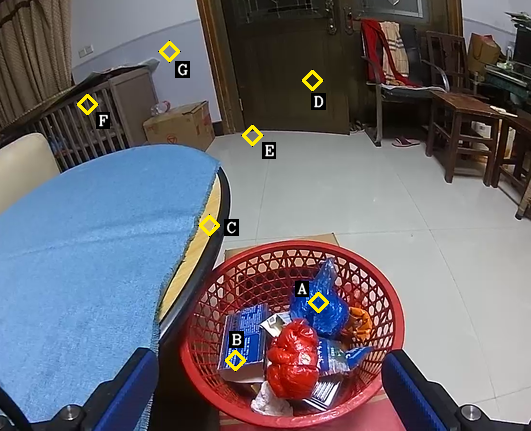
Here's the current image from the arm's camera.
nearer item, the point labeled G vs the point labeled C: the point labeled C
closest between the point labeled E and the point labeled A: the point labeled A
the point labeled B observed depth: 297 millimeters
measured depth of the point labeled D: 2228 millimeters
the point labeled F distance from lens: 1880 millimeters
